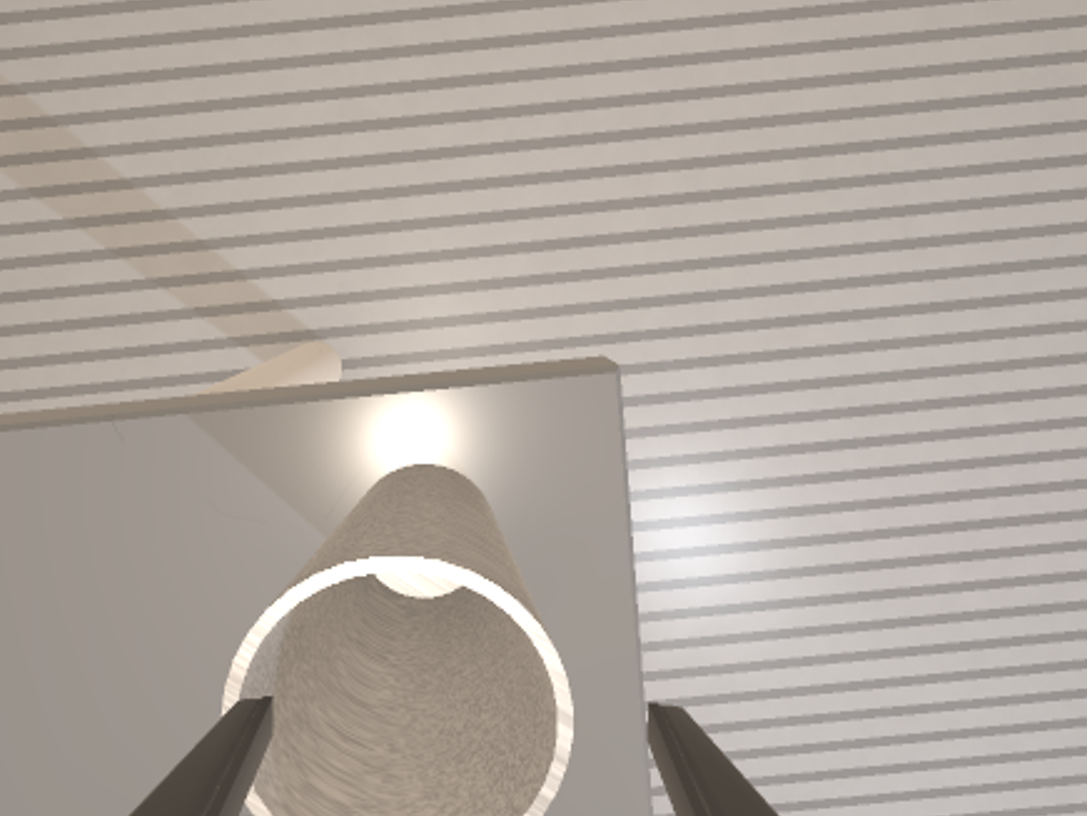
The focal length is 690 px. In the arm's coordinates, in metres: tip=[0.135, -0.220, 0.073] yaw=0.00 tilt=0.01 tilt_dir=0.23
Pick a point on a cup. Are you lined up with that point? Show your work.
Cup: pixel (407, 692)
Where the gripper would land: (460, 524)
Error right in the picture ≈ -0.014 m
Error up in the picture ≈ -0.030 m
Picture right, in the arm's axes = (cos(yaw), sin(yaw)) = (cos(0.00), sin(0.00)) = (1.000, 0.000)
Picture up, in the arm's axes = (-sin(yaw), cos(yaw)) = (0.000, 1.000)
Move = error right × picture right + error up × picture up = -0.014 × (1.000, 0.000) + (-0.030) × (0.000, 1.000) = (-0.014, -0.030) m
Target = tip + move = (0.135, -0.220) + (-0.014, -0.030) = (0.121, -0.250) m
Length of the move = √((-0.014)² + (-0.030)²) = 0.033 m
Lined up (within 0.02 m)? 0.033 ≥ 0.02, so no
